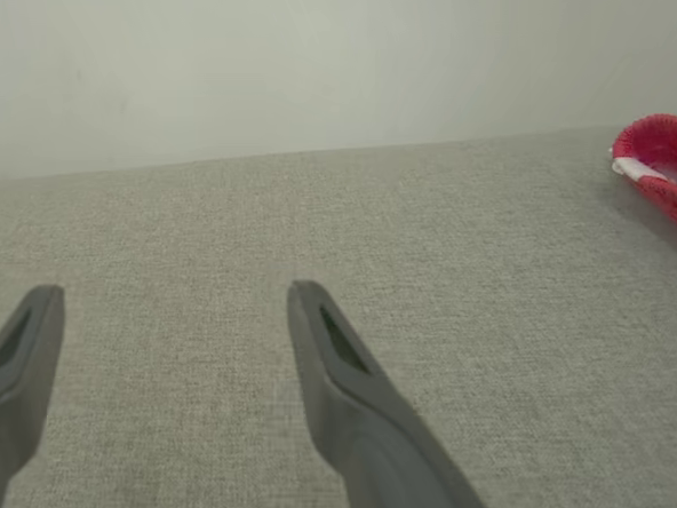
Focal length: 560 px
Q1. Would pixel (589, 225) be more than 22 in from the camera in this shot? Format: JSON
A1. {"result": false}

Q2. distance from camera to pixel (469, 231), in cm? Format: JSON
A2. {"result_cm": 27.8}

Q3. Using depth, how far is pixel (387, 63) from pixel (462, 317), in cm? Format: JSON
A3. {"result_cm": 33.1}

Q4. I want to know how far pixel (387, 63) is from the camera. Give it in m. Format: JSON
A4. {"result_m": 0.501}

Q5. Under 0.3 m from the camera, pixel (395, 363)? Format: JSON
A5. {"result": true}

